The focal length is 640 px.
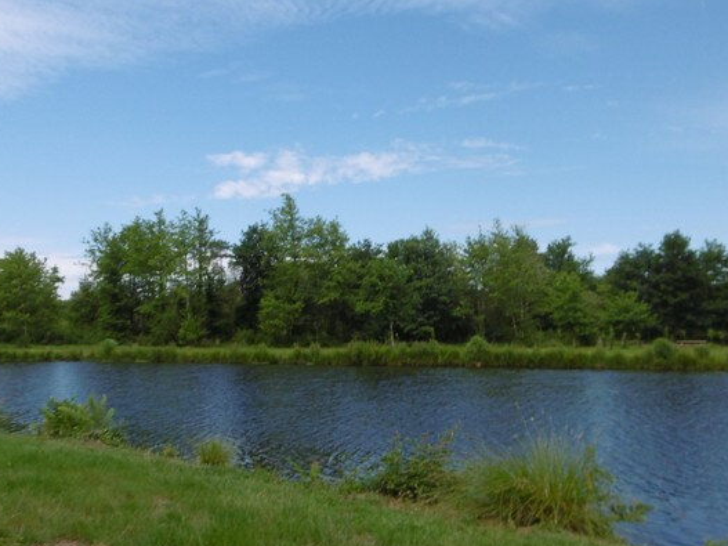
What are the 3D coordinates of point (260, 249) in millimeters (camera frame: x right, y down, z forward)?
(-11006, -2484, 68970)

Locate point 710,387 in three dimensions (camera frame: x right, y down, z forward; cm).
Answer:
(1833, 608, 3267)

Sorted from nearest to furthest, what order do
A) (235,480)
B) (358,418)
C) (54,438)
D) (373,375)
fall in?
(235,480), (54,438), (358,418), (373,375)

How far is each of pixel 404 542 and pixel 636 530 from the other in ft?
23.1

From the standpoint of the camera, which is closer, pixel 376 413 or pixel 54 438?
pixel 54 438

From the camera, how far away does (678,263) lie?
2340 inches

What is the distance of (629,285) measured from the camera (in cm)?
6171

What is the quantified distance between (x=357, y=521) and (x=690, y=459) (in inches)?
541

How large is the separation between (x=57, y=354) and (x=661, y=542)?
5354 centimetres

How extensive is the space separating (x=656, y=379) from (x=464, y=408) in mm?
16258

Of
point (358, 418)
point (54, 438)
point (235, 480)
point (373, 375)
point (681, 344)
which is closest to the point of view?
point (235, 480)

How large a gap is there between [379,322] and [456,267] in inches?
376

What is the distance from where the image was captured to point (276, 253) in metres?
67.3

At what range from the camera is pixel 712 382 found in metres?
34.9

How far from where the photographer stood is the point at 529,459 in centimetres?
1043

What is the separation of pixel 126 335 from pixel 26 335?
29.5 ft

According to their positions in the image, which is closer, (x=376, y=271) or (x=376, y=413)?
(x=376, y=413)

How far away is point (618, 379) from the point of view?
36.7 meters

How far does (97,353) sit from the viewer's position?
5504cm

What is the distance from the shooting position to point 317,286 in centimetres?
6095

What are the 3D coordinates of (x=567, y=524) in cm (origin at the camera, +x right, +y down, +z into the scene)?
(313, 387, 964)

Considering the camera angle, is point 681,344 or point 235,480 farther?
point 681,344

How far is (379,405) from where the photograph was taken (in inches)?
1077
